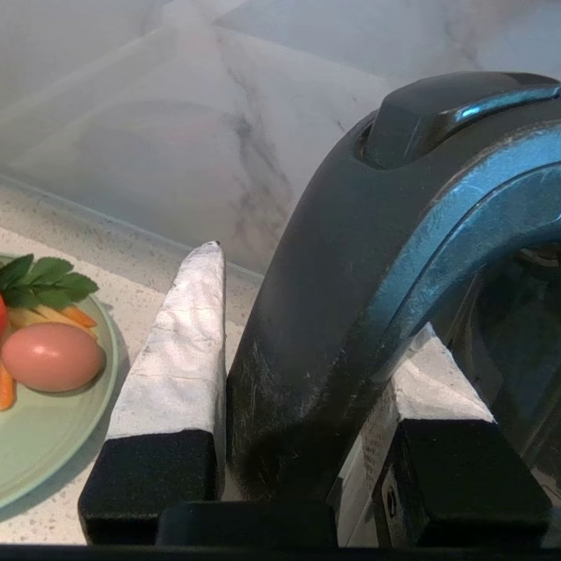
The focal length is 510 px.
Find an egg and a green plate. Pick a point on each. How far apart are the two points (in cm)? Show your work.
Egg: pixel (50, 353), depth ≈ 31.7 cm
Green plate: pixel (12, 446), depth ≈ 30.5 cm
Gap across the image ≈ 5.9 cm
Depth gap = 31.7 − 30.5 = 1.2 cm
Straight-line distance = √(gap across the image² + depth gap²) = √(5.9² + 1.2²) = 6.0 cm
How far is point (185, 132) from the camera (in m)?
0.326
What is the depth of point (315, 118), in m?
0.291
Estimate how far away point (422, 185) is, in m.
0.081
